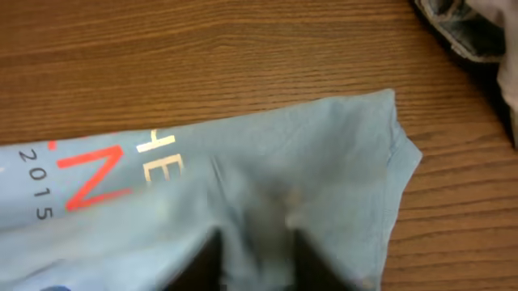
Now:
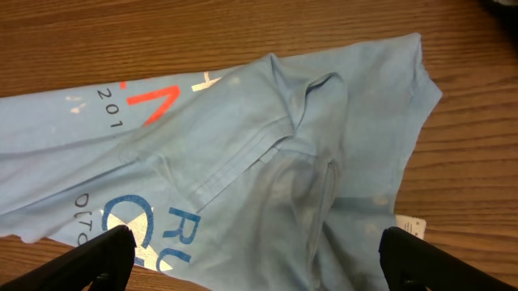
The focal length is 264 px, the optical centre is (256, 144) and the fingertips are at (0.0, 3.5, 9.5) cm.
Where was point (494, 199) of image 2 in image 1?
[492, 276]
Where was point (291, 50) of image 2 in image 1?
[253, 104]
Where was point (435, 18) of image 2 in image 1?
[403, 72]
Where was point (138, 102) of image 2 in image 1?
[71, 165]
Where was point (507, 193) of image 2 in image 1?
[505, 268]
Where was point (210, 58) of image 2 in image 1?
[160, 113]
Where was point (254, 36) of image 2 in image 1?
[210, 89]
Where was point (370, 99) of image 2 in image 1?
[342, 164]
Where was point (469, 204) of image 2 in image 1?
[464, 284]
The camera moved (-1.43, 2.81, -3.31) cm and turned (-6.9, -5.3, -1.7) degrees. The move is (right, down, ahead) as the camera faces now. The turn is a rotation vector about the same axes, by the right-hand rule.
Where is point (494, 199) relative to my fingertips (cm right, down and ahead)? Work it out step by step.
In image 1: (492, 276)
Lens distortion: small
With the camera's turn undone = (492, 276) rotated by (6.9, 5.3, 1.7) degrees = (521, 255)
Disparity in y = 255 - 199 = 56 px
Pixels from centre = 255 - 144 = 111 px
Depth = (focal length × move down - pixels from centre × move ahead) / disparity = (264 × 2.81 - 111 × (-3.31)) / 56 = (741.84 - (-367.41)) / 56 = 1109.25 / 56 = 19.8 cm
Right of the camera ≈ 18.1 cm
Down from the camera ≈ 4.2 cm
From the fingertips = (right, down, depth) - fingertips = (18.1, 4.2, 19.8) - (0.0, 3.5, 9.5) = (18.1, 0.7, 10.3) cm
Between the fingers? no
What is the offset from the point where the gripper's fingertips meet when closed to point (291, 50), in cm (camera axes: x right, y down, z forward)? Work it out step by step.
In image 1: (253, 104)
Lens distortion: small
With the camera's turn undone = (253, 104) rotated by (6.9, 5.3, 1.7) degrees = (279, 71)
Disparity in y = 71 - 50 = 21 px
Pixels from centre = 71 - 144 = -73 px
Depth = (focal length × move down - pixels from centre × move ahead) / disparity = (264 × 2.81 - (-73) × (-3.31)) / 21 = (741.84 - 241.63) / 21 = 500.21 / 21 = 23.8 cm
Right of the camera = (x - centre x) × depth / focal length = (291 - 256) × 23.8 / 264 = 3.2 cm
Down from the camera = (y - centre y) × depth / focal length = (50 - 144) × 23.8 / 264 = -8.5 cm
From the fingertips = (right, down, depth) - fingertips = (3.2, -8.5, 23.8) - (0.0, 3.5, 9.5) = (3.2, -12.0, 14.3) cm
Between the fingers? no
